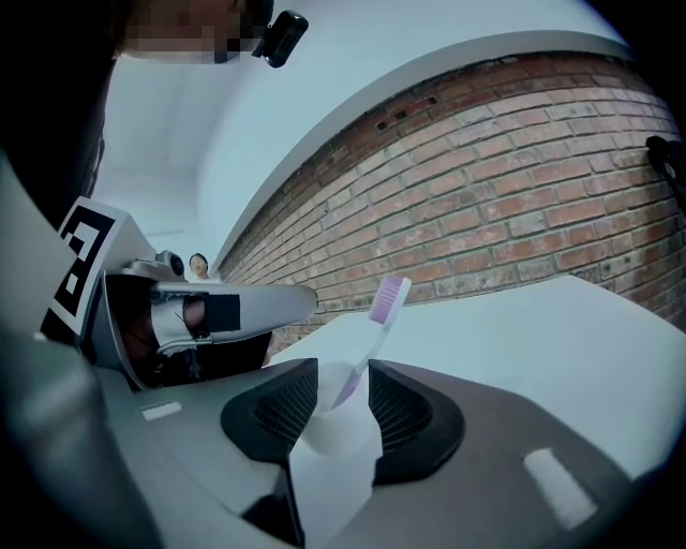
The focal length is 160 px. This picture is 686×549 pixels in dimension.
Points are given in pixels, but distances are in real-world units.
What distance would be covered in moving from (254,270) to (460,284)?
48.67 inches

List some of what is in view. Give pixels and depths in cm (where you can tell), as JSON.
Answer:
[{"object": "cup", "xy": [341, 424], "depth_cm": 15.9}, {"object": "toothbrush", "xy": [386, 301]}]

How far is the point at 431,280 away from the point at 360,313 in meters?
0.288

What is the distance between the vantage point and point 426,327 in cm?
34.0

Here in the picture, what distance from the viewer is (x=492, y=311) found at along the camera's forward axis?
0.907ft

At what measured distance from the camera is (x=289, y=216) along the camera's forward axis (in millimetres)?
772

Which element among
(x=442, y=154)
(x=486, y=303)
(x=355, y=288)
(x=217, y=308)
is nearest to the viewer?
(x=217, y=308)

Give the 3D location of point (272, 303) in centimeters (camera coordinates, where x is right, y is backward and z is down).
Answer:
(-4.4, -9.5, 1.7)

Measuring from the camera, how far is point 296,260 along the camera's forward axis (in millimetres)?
802

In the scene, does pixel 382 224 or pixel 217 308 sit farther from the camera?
pixel 382 224

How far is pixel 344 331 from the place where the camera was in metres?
0.480

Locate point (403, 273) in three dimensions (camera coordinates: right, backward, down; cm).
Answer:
(18.9, -50.2, -1.0)

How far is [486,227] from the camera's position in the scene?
33.8 cm

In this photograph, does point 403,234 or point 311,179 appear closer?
point 403,234

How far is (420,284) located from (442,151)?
1.324ft

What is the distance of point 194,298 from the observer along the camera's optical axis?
6.8cm

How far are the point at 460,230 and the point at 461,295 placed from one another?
0.608ft

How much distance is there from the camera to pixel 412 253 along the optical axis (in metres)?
0.474
